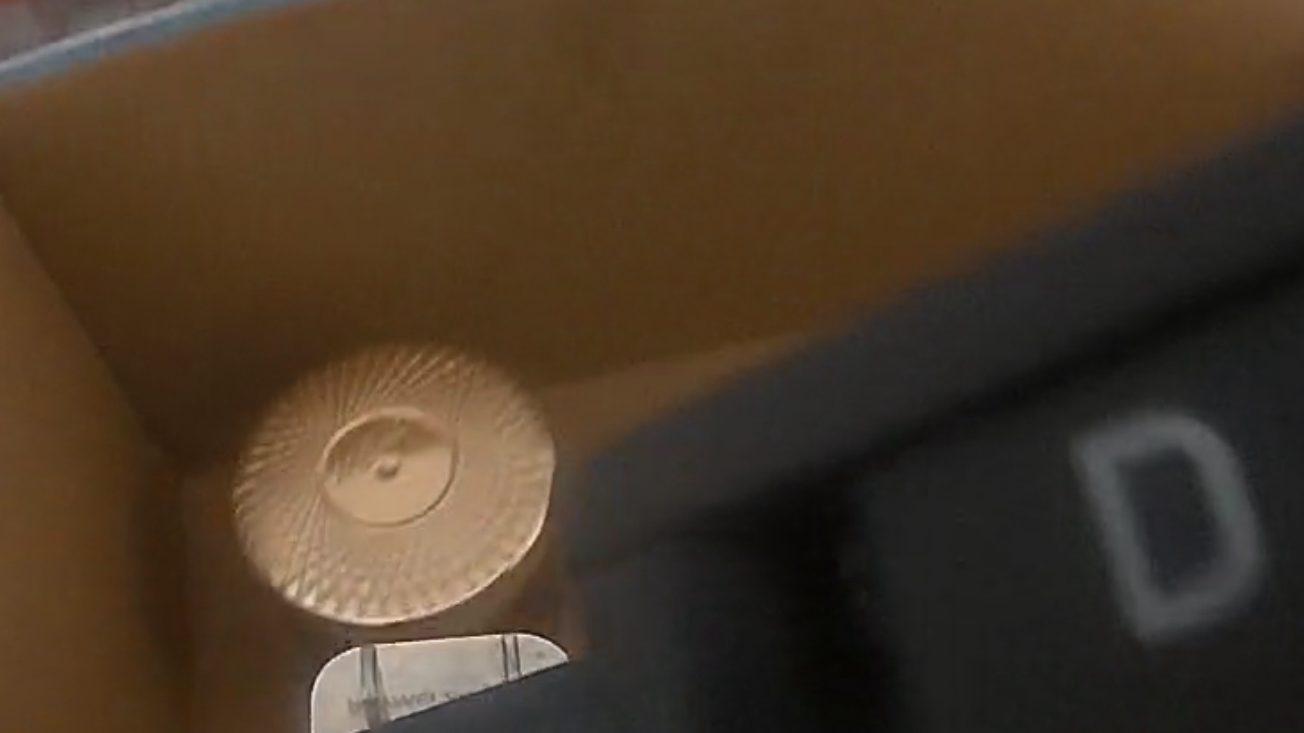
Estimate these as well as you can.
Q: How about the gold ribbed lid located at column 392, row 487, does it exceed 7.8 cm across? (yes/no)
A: No.
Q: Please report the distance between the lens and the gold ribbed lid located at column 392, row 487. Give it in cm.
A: Roughly 22 cm.
